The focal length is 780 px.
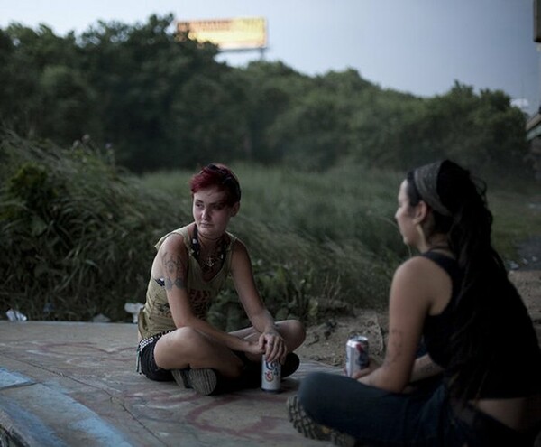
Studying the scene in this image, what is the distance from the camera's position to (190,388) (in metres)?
3.71

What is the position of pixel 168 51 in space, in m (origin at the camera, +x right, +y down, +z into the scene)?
(-2.04, -3.41, 15.51)

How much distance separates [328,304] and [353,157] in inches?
221

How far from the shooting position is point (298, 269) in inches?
264

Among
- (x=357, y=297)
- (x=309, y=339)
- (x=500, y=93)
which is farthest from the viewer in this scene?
(x=500, y=93)

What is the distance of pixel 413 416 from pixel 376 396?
0.45 feet

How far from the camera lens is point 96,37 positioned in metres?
15.5

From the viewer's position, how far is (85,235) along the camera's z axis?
6.77 metres

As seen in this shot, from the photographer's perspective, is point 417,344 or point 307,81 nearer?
point 417,344

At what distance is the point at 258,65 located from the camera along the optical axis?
15352 mm

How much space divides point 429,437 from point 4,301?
15.6ft

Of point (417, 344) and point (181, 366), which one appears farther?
point (181, 366)

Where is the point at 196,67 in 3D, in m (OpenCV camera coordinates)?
(-1.48, -3.11, 15.54)

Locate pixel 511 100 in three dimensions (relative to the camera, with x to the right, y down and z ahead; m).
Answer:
(2.49, -1.27, 8.05)

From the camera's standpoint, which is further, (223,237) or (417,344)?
(223,237)

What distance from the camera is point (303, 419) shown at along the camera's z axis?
302cm

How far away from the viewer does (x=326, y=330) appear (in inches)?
209

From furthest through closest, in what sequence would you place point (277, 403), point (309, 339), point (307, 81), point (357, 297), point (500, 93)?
point (307, 81) > point (500, 93) > point (357, 297) > point (309, 339) > point (277, 403)

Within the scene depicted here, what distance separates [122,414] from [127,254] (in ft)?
11.4

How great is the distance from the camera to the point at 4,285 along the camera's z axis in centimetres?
654

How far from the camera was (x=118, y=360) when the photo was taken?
445cm

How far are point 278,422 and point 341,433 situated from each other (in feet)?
1.50

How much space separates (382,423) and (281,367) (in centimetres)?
121
